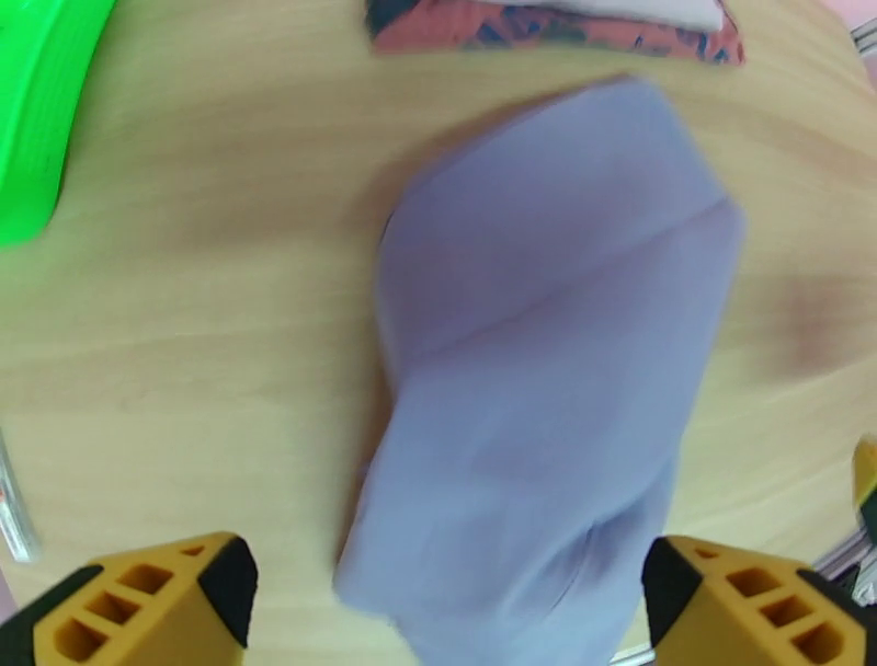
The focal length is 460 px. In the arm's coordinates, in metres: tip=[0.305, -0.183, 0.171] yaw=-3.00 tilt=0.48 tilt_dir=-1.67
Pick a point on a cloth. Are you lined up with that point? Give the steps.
Cloth: pixel (403, 26)
Going straight down, the gripper lands at: (408, 424)
Error right in the picture ≈ -0.009 m
Error up in the picture ≈ 0.232 m
Picture right, in the arm's axes = (cos(yaw), sin(yaw)) = (cos(-3.00), sin(-3.00)) = (-0.990, -0.141)
Picture up, in the arm's axes = (-sin(yaw), cos(yaw)) = (0.141, -0.990)
Move = error right · picture right + error up · picture up = -0.009 · (-0.990, -0.141) + 0.232 · (0.141, -0.990) = (0.042, -0.228) m
Target = tip + move = (0.305, -0.183) + (0.042, -0.228) = (0.347, -0.411) m
Length of the move = √(0.042² + (-0.228)²) = 0.232 m
Lined up (within 0.02 m)? 0.232 ≥ 0.02, so no
